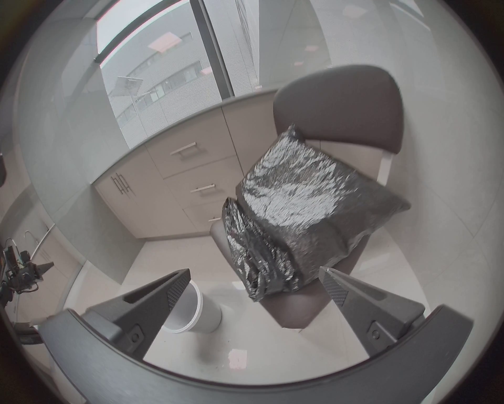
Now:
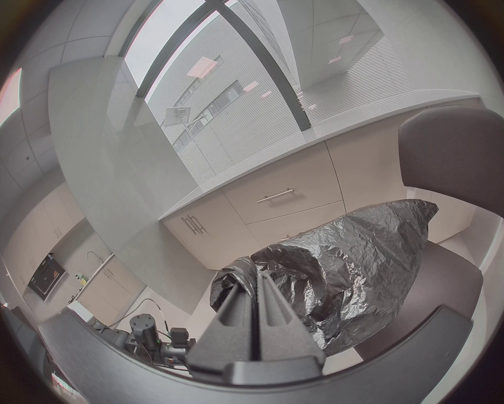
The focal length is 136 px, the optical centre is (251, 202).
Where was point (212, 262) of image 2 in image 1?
[139, 228]
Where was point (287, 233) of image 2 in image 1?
[195, 186]
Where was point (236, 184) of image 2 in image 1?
[156, 140]
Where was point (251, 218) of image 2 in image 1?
[167, 172]
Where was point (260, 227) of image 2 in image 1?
[174, 181]
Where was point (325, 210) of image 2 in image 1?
[223, 164]
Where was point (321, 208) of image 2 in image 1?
[220, 162]
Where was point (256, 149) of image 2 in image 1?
hidden
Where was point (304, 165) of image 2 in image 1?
[205, 124]
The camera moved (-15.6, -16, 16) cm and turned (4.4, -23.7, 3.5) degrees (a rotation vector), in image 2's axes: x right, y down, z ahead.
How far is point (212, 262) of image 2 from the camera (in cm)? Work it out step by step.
Same point in image 1: (139, 228)
Lens distortion: too large to triangulate
Depth ≈ 110.3 cm
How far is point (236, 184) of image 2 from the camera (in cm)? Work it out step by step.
Same point in image 1: (156, 140)
Lens distortion: too large to triangulate
Depth ≈ 55.2 cm
